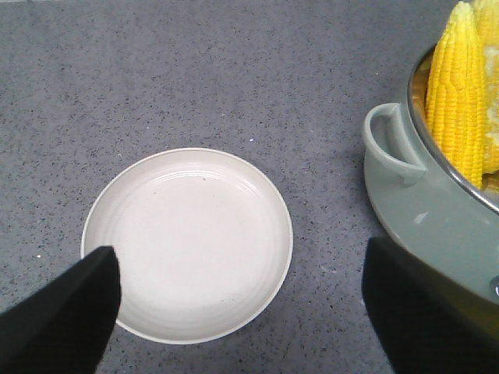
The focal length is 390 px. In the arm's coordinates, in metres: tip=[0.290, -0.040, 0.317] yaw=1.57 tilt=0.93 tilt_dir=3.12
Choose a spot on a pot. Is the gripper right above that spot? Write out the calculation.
Pot: pixel (424, 211)
Going straight down, the gripper lands at: (225, 359)
Gap right in the picture ≈ 0.157 m
Gap up in the picture ≈ 0.100 m
Picture right, in the arm's axes = (cos(yaw), sin(yaw)) = (cos(1.57), sin(1.57)) = (0.001, 1.000)
Picture up, in the arm's axes = (-sin(yaw), cos(yaw)) = (-1.000, 0.001)
Move = gap right · picture right + gap up · picture up = 0.157 · (0.001, 1.000) + 0.100 · (-1.000, 0.001) = (-0.100, 0.157) m
Target = tip + move = (0.290, -0.040) + (-0.100, 0.157) = (0.190, 0.117) m
Length of the move = √((-0.100)² + 0.157²) = 0.186 m
Lined up (within 0.02 m)? 0.186 ≥ 0.02, so no
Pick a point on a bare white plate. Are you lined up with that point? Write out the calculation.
Bare white plate: pixel (187, 234)
Going straight down, the gripper lands at: (225, 359)
Gap right in the picture ≈ -0.039 m
Gap up in the picture ≈ 0.109 m
Picture right, in the arm's axes = (cos(yaw), sin(yaw)) = (cos(1.57), sin(1.57)) = (0.001, 1.000)
Picture up, in the arm's axes = (-sin(yaw), cos(yaw)) = (-1.000, 0.001)
Move = gap right · picture right + gap up · picture up = -0.039 · (0.001, 1.000) + 0.109 · (-1.000, 0.001) = (-0.109, -0.039) m
Target = tip + move = (0.290, -0.040) + (-0.109, -0.039) = (0.181, -0.079) m
Length of the move = √((-0.109)² + (-0.039)²) = 0.116 m
Lined up (within 0.02 m)? 0.116 ≥ 0.02, so no
